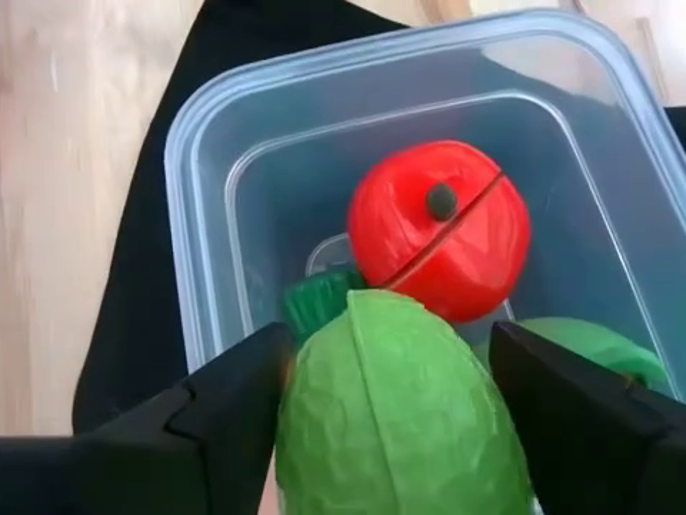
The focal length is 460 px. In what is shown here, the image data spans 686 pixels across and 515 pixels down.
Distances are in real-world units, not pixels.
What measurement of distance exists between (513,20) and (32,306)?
8.09 inches

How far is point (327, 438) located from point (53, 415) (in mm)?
155

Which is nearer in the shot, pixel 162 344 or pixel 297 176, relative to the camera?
pixel 297 176

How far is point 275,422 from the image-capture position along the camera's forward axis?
0.301 feet

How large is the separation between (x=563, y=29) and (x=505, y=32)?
0.050 ft

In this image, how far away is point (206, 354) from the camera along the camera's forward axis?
0.335ft

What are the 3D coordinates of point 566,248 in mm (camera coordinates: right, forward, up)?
(76, 156, 3)

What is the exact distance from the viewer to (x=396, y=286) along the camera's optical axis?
0.13 meters

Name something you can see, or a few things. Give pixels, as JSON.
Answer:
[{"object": "clear tupperware", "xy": [206, 172]}]

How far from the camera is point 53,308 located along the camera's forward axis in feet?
0.63

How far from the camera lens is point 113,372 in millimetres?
182

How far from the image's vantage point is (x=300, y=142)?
14.0 centimetres

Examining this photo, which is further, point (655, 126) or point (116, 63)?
point (116, 63)

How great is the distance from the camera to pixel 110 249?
198 millimetres

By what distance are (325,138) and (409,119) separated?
0.089ft

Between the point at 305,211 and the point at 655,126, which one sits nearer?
the point at 655,126

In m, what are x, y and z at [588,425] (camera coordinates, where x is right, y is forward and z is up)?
(0.038, 0.070, -0.026)

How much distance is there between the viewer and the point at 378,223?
13.0cm
